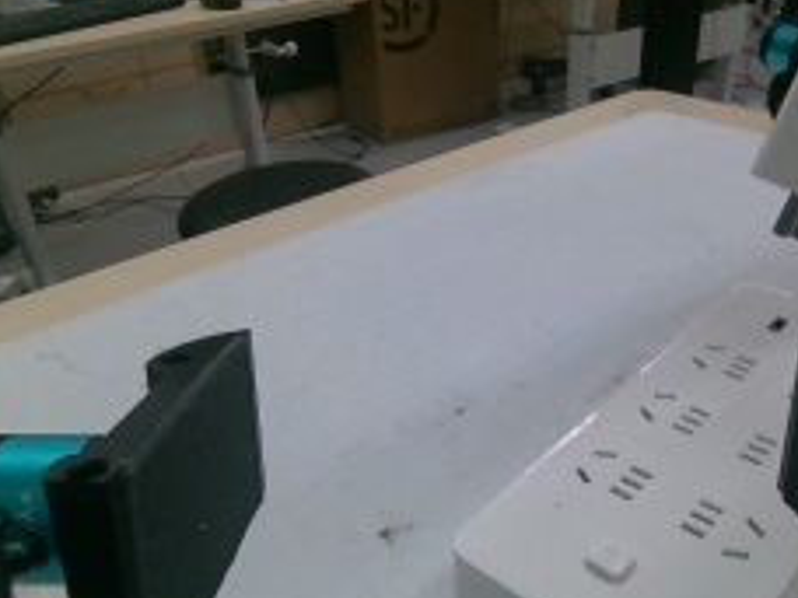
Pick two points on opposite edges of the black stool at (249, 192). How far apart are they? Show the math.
Real span ≈ 27.4 cm
Opposite edges: (180, 216), (343, 161)
Apparent span = sqrt((343 - 180)^2 + (216 - 161)^2) = 172 px
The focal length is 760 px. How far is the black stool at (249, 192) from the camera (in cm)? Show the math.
Distance from the camera = focal length * real span / apparent span = 760 * 27.4 / 172 = 121.1 cm
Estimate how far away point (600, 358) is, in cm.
36.3
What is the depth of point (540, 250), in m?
0.461
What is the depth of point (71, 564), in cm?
7.1
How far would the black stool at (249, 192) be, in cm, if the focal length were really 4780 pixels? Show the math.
Distance from the camera = focal length * real span / apparent span = 4780 * 27.4 / 172 = 761.5 cm
